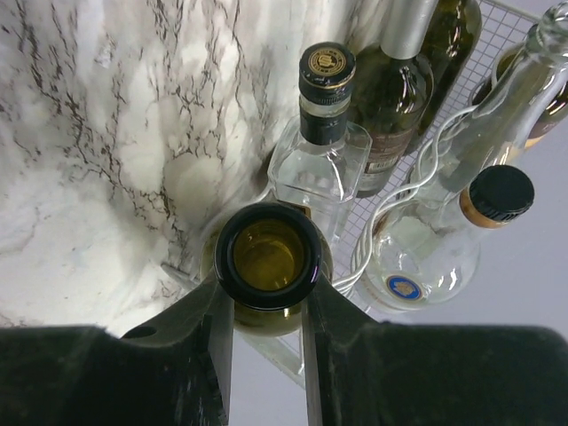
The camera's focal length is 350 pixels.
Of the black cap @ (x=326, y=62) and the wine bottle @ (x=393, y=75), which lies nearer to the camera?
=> the black cap
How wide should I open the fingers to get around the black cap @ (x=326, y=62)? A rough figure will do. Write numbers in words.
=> three centimetres
